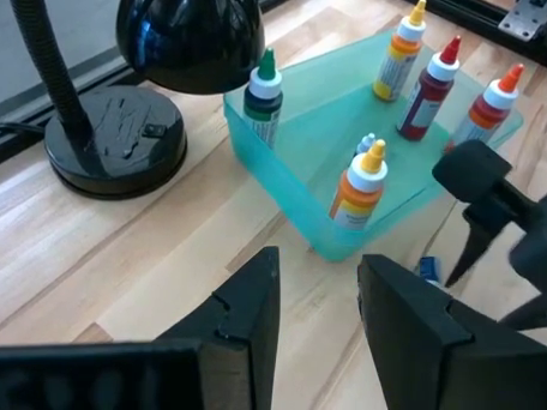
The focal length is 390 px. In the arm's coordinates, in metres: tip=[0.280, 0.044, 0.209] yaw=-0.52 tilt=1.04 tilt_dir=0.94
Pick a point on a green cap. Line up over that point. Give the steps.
Green cap: pixel (268, 70)
Spot straight below the gripper: below the picture
Gap right in the picture ≈ -0.011 m
Gap up in the picture ≈ 0.235 m
Picture right, in the arm's axes = (cos(yaw), sin(yaw)) = (cos(-0.52), sin(-0.52)) = (0.868, -0.497)
Picture up, in the arm's axes = (-sin(yaw), cos(yaw)) = (0.497, 0.868)
Move = gap right × picture right + gap up × picture up = -0.011 × (0.868, -0.497) + 0.235 × (0.497, 0.868) = (0.107, 0.209) m
Target = tip + move = (0.280, 0.044) + (0.107, 0.209) = (0.387, 0.253) m
Distance to move = √(0.107² + 0.209²) = 0.235 m
Lined up before the move (within 0.02 m)? 0.235 ≥ 0.02, so no
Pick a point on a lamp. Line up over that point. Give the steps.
Lamp: pixel (191, 30)
Spot straight below the gripper: below the picture
Gap right in the picture ≈ -0.073 m
Gap up in the picture ≈ 0.226 m
Picture right, in the arm's axes = (cos(yaw), sin(yaw)) = (cos(-0.52), sin(-0.52)) = (0.868, -0.497)
Picture up, in the arm's axes = (-sin(yaw), cos(yaw)) = (0.497, 0.868)
Move = gap right × picture right + gap up × picture up = -0.073 × (0.868, -0.497) + 0.226 × (0.497, 0.868) = (0.049, 0.232) m
Target = tip + move = (0.280, 0.044) + (0.049, 0.232) = (0.329, 0.276) m
Distance to move = √(0.049² + 0.232²) = 0.237 m
Lined up before the move (within 0.02 m)? 0.237 ≥ 0.02, so no
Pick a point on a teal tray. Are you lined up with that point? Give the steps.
Teal tray: pixel (331, 110)
Spot straight below the gripper: below the picture
Gap right in the picture ≈ 0.074 m
Gap up in the picture ≈ 0.312 m
Picture right, in the arm's axes = (cos(yaw), sin(yaw)) = (cos(-0.52), sin(-0.52)) = (0.868, -0.497)
Picture up, in the arm's axes = (-sin(yaw), cos(yaw)) = (0.497, 0.868)
Move = gap right × picture right + gap up × picture up = 0.074 × (0.868, -0.497) + 0.312 × (0.497, 0.868) = (0.219, 0.234) m
Target = tip + move = (0.280, 0.044) + (0.219, 0.234) = (0.499, 0.278) m
Distance to move = √(0.219² + 0.234²) = 0.320 m
Lined up (within 0.02 m)? 0.320 ≥ 0.02, so no
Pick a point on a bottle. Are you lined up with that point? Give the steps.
Bottle: pixel (433, 85)
Spot straight below the gripper: below the picture
Gap right in the picture ≈ 0.155 m
Gap up in the picture ≈ 0.274 m
Picture right, in the arm's axes = (cos(yaw), sin(yaw)) = (cos(-0.52), sin(-0.52)) = (0.868, -0.497)
Picture up, in the arm's axes = (-sin(yaw), cos(yaw)) = (0.497, 0.868)
Move = gap right × picture right + gap up × picture up = 0.155 × (0.868, -0.497) + 0.274 × (0.497, 0.868) = (0.271, 0.161) m
Target = tip + move = (0.280, 0.044) + (0.271, 0.161) = (0.551, 0.205) m
Distance to move = √(0.271² + 0.161²) = 0.315 m
Lined up (within 0.02 m)? 0.315 ≥ 0.02, so no
